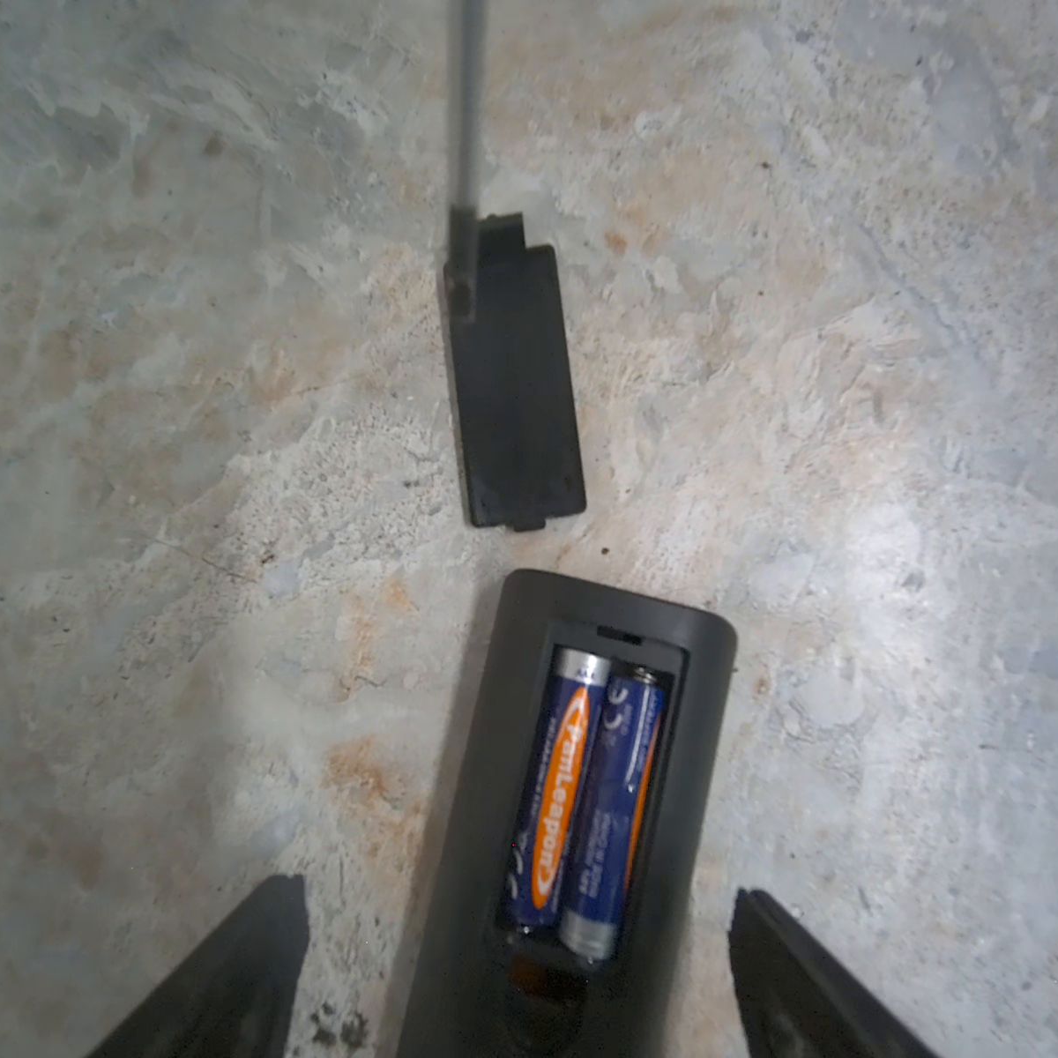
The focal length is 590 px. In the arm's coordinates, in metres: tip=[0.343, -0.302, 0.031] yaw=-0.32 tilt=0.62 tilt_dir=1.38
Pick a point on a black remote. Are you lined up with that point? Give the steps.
Black remote: pixel (488, 778)
Going straight down, the gripper lands at: (517, 888)
Gap right in the image ≈ -0.005 m
Gap up in the image ≈ 0.017 m
Image right, in the arm's axes = (cos(yaw), sin(yaw)) = (cos(-0.32), sin(-0.32)) = (0.949, -0.315)
Image up, in the arm's axes = (-sin(yaw), cos(yaw)) = (0.315, 0.949)
Move = gap right · image right + gap up · image up = -0.005 · (0.949, -0.315) + 0.017 · (0.315, 0.949) = (0.001, 0.018) m
Goal = tip + move = (0.343, -0.302) + (0.001, 0.018) = (0.344, -0.284) m
Length of the move = √(0.001² + 0.018²) = 0.018 m
Lined up (within 0.02 m)? 0.018 < 0.02, so yes
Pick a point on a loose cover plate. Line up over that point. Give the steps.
Loose cover plate: pixel (517, 393)
Going straight down, the gripper lands at: (517, 888)
Gap right in the image ≈ 0.000 m
Gap up in the image ≈ 0.087 m
Image right, in the arm's axes = (cos(yaw), sin(yaw)) = (cos(-0.32), sin(-0.32)) = (0.949, -0.315)
Image up, in the arm's axes = (-sin(yaw), cos(yaw)) = (0.315, 0.949)
Move = gap right · image right + gap up · image up = 0.000 · (0.949, -0.315) + 0.087 · (0.315, 0.949) = (0.027, 0.083) m
Goal = tip + move = (0.343, -0.302) + (0.027, 0.083) = (0.370, -0.219) m
Length of the move = √(0.027² + 0.083²) = 0.087 m
Lined up to begin with (within 0.02 m)? 0.087 ≥ 0.02, so no
